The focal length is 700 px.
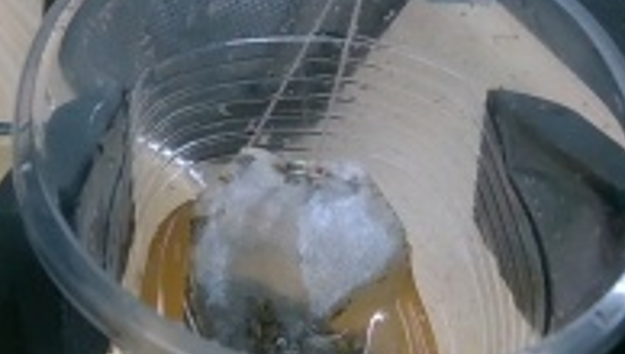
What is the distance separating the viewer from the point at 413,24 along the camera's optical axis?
115mm

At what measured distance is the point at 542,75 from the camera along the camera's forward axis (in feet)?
0.319

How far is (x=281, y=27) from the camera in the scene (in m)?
0.121

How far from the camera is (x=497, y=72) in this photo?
107 millimetres

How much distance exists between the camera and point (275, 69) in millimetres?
131

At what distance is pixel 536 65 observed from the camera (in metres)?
0.098

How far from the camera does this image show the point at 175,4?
10.2cm

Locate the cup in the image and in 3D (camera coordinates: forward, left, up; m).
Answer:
(336,72), at (0.133, -0.004, 0.020)

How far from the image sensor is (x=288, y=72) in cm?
13.3

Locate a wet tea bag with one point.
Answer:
(294, 252)

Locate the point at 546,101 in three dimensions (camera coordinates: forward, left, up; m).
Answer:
(0.097, -0.031, 0.010)
